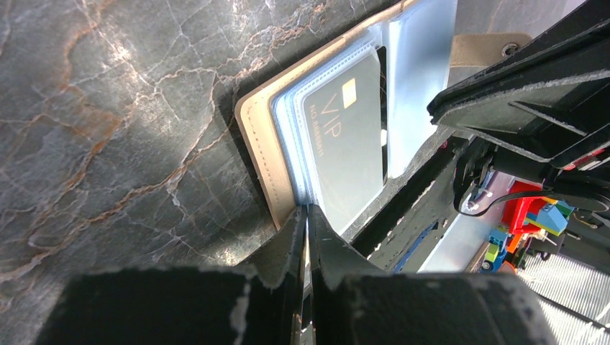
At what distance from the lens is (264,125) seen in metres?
0.111

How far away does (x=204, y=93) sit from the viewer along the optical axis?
0.320 ft

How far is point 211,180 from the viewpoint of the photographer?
4.35 inches

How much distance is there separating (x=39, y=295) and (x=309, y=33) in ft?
0.391

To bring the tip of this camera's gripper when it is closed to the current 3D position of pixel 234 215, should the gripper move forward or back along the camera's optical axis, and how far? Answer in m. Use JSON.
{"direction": "back", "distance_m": 0.026}

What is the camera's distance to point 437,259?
0.404 metres

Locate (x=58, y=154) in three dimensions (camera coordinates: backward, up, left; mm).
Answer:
(-75, 5, 61)

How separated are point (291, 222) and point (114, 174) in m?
0.059

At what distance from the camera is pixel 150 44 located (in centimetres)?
8.2

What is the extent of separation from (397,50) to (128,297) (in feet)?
0.500

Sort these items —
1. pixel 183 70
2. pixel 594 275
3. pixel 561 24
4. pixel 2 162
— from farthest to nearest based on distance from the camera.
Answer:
pixel 594 275
pixel 561 24
pixel 183 70
pixel 2 162

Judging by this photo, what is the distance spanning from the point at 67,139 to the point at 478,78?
0.167 metres

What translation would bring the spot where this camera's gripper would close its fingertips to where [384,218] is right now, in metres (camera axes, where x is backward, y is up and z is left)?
(-0.107, -0.019, -0.063)

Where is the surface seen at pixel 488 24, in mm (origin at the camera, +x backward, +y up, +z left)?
(-257, 125, -148)

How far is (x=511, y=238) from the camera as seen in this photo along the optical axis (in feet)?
2.800

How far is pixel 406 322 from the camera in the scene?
0.100 feet

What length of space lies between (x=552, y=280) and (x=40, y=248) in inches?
187.09

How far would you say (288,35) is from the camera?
0.113 m

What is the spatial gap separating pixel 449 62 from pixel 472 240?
1.492ft

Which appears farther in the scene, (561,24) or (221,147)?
(561,24)

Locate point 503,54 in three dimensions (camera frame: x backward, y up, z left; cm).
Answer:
(-19.3, 7.5, -12.1)

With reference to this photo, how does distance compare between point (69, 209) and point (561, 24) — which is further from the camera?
point (561, 24)

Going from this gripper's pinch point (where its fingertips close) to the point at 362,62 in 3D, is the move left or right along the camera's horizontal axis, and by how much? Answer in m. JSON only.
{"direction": "right", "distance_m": 0.024}

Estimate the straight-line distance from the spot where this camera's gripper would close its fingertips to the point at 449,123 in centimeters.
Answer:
8.7

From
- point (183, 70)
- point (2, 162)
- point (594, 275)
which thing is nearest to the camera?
point (2, 162)

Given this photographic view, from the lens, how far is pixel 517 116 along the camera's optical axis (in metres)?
0.165

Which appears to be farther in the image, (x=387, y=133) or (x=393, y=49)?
(x=387, y=133)
